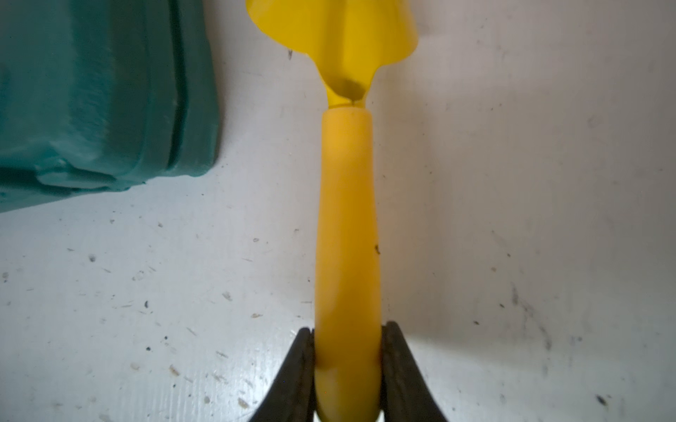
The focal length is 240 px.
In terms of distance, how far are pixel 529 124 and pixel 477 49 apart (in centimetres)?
3.9

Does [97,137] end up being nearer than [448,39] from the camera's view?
Yes

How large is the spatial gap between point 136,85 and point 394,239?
0.365ft

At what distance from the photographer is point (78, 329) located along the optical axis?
13.8 centimetres

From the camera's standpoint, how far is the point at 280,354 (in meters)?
0.119

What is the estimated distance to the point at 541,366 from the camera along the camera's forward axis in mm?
100

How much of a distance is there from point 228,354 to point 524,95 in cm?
18.3

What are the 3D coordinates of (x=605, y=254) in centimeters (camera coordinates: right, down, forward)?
(10.8, 1.9, 9.7)

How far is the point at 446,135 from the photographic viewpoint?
0.108 metres

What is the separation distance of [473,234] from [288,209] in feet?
0.284

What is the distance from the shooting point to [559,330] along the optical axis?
0.099 m

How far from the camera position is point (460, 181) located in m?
0.106

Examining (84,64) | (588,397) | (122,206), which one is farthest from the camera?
(122,206)

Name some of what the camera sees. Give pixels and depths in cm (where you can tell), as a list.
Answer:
- yellow shovel (347, 219)
- bench (511, 219): 10.2 cm

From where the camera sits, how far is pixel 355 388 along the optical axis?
6.9cm

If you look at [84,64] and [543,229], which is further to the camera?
[543,229]

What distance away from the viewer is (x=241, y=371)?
4.80 inches

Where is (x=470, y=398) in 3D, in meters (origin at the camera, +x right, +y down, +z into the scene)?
(0.055, 0.079, 0.104)
